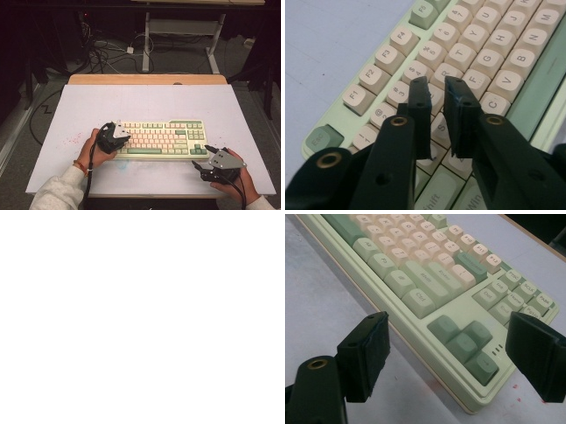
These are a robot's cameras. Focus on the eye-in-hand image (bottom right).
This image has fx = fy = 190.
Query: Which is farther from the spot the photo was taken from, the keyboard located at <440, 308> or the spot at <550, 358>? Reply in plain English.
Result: Comparing the keyboard located at <440, 308> with the spot at <550, 358>, the object at greater depth is the keyboard located at <440, 308>.
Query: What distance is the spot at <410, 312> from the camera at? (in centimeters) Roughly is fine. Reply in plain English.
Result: The z-distance from the camera to the spot at <410, 312> is 15 cm.
